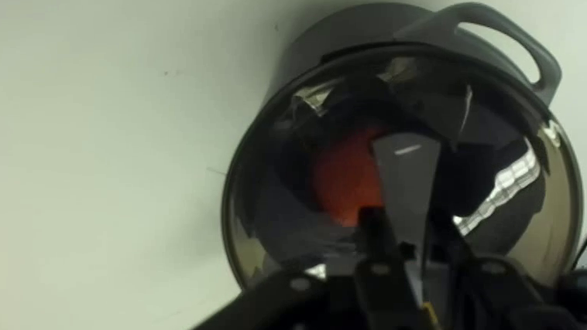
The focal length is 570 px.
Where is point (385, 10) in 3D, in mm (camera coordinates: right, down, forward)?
(43, -73, 267)

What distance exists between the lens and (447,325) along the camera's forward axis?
140 millimetres

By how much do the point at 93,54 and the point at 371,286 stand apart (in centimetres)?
21.9

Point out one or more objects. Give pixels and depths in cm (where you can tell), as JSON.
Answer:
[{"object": "pot", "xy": [370, 32]}, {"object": "lid", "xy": [463, 165], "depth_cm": 17.6}]

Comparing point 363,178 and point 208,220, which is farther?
point 208,220

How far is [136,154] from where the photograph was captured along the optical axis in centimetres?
31.3

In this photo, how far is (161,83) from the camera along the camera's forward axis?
0.293m

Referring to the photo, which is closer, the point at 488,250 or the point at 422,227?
the point at 422,227

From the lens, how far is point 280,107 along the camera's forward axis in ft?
0.589

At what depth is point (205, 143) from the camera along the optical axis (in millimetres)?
310

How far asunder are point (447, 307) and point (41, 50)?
0.238m

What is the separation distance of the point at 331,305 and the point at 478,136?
83 millimetres

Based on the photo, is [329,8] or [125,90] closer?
[329,8]

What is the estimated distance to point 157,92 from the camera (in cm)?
29.6

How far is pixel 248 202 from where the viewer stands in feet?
0.630

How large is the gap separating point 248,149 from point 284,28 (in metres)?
0.113

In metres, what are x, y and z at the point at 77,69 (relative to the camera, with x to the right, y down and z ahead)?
(-0.110, -0.048, 0.290)

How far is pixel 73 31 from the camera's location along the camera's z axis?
0.280m
